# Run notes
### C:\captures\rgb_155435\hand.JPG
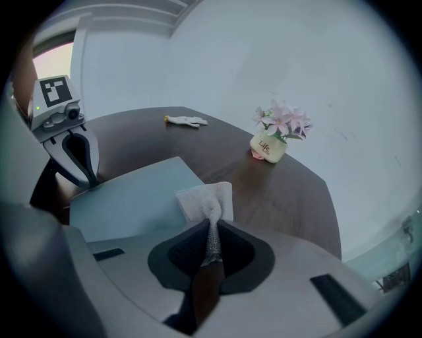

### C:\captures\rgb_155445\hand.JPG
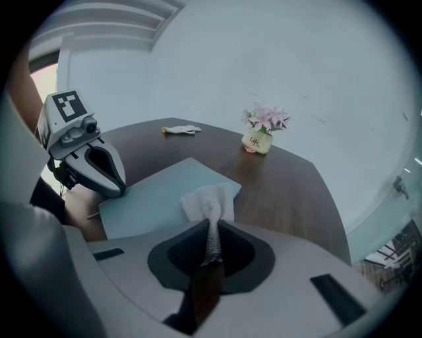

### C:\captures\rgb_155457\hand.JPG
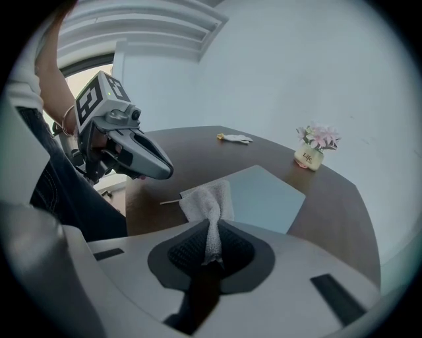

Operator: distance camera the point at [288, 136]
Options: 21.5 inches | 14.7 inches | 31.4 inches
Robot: 21.5 inches
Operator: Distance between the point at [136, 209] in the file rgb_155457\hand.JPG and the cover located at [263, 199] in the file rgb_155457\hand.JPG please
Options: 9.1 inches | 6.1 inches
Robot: 9.1 inches
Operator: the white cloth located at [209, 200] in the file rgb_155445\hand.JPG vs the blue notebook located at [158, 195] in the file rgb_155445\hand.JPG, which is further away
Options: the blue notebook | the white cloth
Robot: the blue notebook
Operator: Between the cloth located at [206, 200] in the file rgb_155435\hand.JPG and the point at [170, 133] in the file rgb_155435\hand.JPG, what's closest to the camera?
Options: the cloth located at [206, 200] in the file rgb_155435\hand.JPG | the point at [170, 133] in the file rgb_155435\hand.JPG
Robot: the cloth located at [206, 200] in the file rgb_155435\hand.JPG
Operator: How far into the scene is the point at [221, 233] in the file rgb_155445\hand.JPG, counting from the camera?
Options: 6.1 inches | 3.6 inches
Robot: 3.6 inches
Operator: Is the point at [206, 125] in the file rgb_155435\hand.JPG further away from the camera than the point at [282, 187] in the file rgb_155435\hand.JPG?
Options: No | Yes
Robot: Yes
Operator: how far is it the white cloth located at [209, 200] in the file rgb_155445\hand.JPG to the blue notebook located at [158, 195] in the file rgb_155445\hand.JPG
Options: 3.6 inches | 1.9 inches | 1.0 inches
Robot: 3.6 inches
